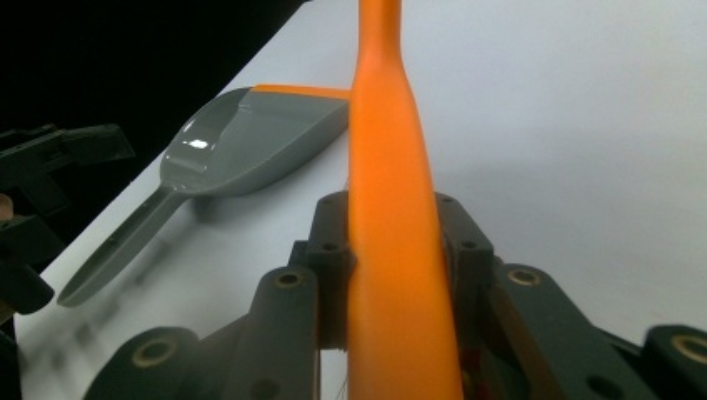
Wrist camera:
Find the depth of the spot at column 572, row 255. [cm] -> 14.6
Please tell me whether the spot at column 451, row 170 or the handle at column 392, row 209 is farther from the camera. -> spot at column 451, row 170
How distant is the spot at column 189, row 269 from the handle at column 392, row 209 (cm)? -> 23.1
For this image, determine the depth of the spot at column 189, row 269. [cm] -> 26.4
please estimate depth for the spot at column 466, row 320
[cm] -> 7.7
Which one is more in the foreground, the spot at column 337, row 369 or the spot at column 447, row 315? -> spot at column 447, row 315
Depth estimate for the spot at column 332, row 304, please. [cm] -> 7.7
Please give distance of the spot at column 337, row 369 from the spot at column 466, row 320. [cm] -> 10.7
